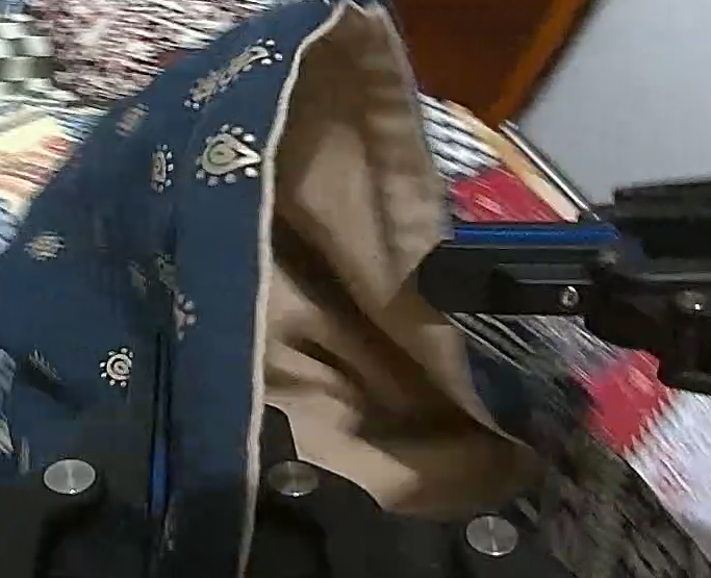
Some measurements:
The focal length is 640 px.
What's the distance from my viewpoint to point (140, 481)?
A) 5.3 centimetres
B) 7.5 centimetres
B) 7.5 centimetres
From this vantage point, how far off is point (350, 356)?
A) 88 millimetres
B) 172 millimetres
B) 172 millimetres
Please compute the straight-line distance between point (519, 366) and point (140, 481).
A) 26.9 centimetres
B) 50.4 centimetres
A) 26.9 centimetres
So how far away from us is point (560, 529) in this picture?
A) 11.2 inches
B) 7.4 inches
A) 11.2 inches
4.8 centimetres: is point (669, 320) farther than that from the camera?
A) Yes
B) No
A) Yes
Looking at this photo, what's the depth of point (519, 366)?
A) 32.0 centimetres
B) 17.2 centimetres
A) 32.0 centimetres
